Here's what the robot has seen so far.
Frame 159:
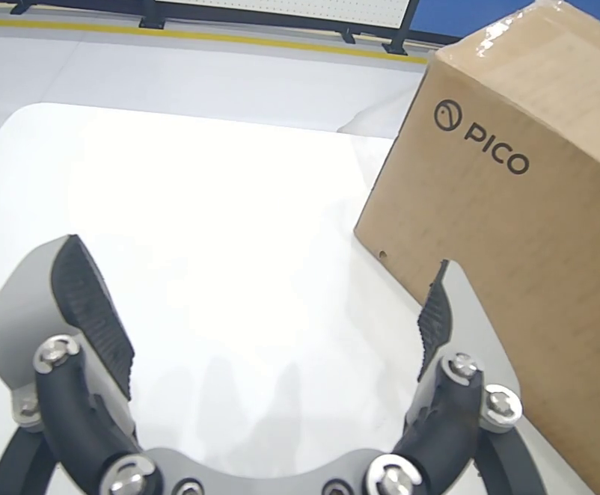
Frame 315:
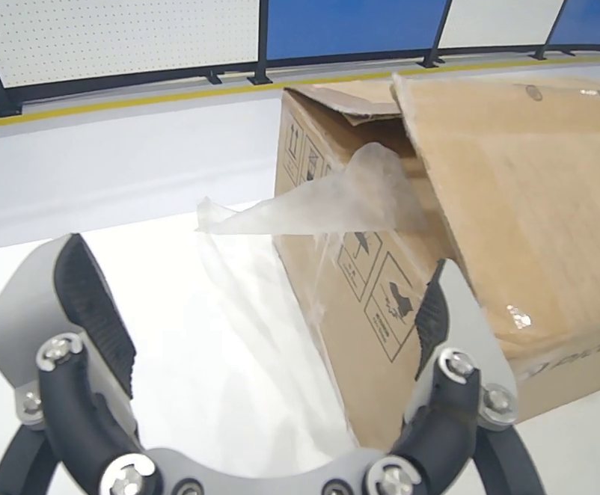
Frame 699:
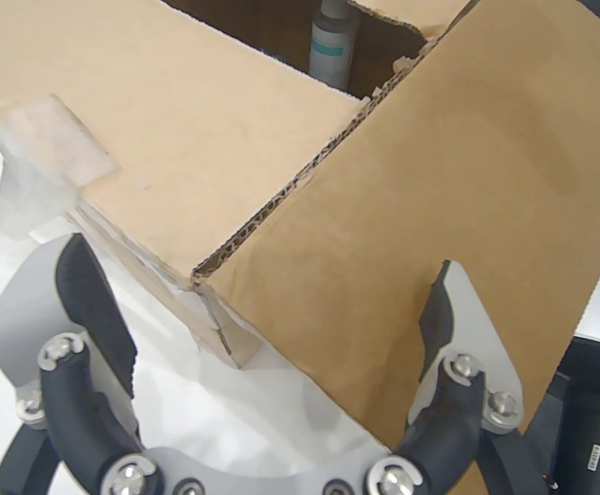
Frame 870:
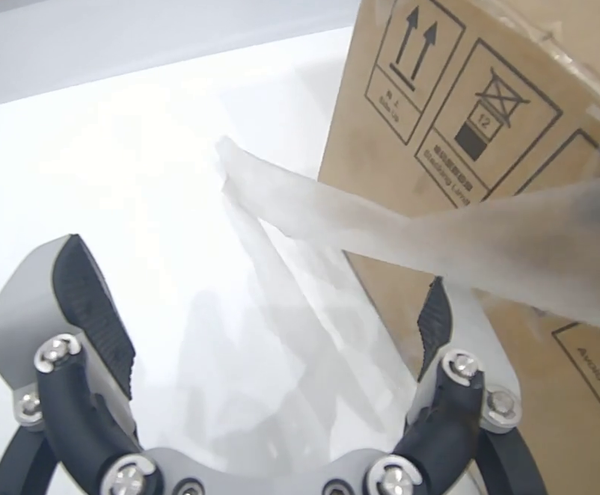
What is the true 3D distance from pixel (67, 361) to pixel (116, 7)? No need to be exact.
The estimated distance from pixel (116, 7) to pixel (67, 361) is 190 centimetres.

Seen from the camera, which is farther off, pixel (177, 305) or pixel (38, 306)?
Out of pixel (177, 305) and pixel (38, 306), the one further from the camera is pixel (177, 305).

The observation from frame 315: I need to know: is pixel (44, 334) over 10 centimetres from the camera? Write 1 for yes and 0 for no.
0

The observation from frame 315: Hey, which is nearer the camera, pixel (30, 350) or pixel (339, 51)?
Comparing pixel (30, 350) and pixel (339, 51), the smaller distance from the camera belongs to pixel (30, 350).

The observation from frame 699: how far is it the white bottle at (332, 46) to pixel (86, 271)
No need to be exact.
In the real scene, the white bottle at (332, 46) and pixel (86, 271) are separated by 28 centimetres, point to point.

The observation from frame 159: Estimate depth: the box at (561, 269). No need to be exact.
The depth at the box at (561, 269) is 20 centimetres.

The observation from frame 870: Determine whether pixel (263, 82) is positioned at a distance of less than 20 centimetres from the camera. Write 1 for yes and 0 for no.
0

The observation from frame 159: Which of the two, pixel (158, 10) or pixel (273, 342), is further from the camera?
Checking pixel (158, 10) against pixel (273, 342), the farther from the camera turns out to be pixel (158, 10).

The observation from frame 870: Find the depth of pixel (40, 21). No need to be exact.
Looking through the camera, pixel (40, 21) is about 135 centimetres away.

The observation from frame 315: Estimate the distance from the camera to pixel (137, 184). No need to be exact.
Looking through the camera, pixel (137, 184) is about 144 centimetres away.

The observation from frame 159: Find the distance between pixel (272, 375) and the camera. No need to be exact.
The depth of pixel (272, 375) is 24 centimetres.

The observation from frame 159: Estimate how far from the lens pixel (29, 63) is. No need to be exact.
The depth of pixel (29, 63) is 149 centimetres.

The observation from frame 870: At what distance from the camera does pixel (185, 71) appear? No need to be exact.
As far as I can tell, pixel (185, 71) is 32 centimetres from the camera.

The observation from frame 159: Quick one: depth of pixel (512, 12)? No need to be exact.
From the lens, pixel (512, 12) is about 226 centimetres away.

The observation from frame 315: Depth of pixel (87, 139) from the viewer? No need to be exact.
Relative to the camera, pixel (87, 139) sits at a depth of 164 centimetres.

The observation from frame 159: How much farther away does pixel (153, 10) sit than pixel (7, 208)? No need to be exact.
The depth gap between pixel (7, 208) and the farther pixel (153, 10) is 162 centimetres.

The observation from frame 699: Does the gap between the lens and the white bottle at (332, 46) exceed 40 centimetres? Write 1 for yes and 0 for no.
0

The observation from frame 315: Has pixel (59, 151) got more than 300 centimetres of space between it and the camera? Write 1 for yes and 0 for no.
0

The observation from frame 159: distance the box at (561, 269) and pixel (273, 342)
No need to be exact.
Measured in 3D, the distance from the box at (561, 269) to pixel (273, 342) is 18 centimetres.

